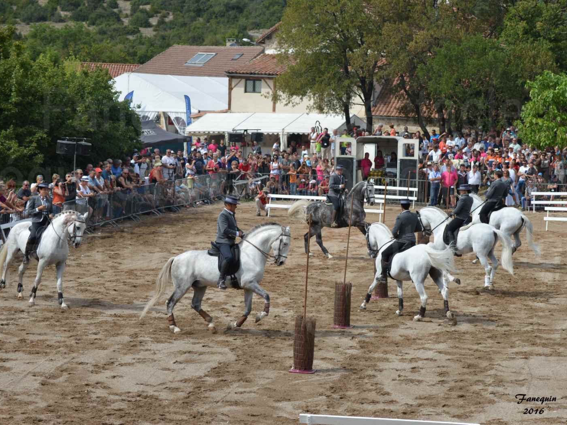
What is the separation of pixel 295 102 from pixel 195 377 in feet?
140

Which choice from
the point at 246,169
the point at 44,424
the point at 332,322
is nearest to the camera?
the point at 44,424

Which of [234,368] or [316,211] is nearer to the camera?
[234,368]

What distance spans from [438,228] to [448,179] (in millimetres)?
13107

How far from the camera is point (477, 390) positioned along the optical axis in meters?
11.2

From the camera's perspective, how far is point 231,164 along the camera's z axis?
35.7m

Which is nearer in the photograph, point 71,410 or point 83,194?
point 71,410

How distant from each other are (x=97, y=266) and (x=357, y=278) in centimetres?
667

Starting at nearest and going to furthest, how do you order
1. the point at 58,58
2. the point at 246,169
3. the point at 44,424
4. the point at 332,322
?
the point at 44,424, the point at 332,322, the point at 246,169, the point at 58,58

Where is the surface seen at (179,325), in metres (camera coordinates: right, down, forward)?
(-1.91, 2.08, 15.06)

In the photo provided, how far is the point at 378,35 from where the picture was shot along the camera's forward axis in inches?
1682

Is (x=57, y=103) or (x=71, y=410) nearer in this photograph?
(x=71, y=410)

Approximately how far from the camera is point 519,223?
802 inches

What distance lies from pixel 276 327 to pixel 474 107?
28.4 m

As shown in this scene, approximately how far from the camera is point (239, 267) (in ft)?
46.5

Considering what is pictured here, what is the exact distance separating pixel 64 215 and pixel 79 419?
7272mm

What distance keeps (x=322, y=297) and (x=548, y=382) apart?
22.3 ft

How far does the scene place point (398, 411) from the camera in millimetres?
10336

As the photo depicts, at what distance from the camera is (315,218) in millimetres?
22656

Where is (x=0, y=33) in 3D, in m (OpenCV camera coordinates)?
(-10.63, -6.71, 30.72)

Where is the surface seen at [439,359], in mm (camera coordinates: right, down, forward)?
(2454, 2307, 12868)

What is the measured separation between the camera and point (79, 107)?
30576mm

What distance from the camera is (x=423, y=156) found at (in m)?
36.9
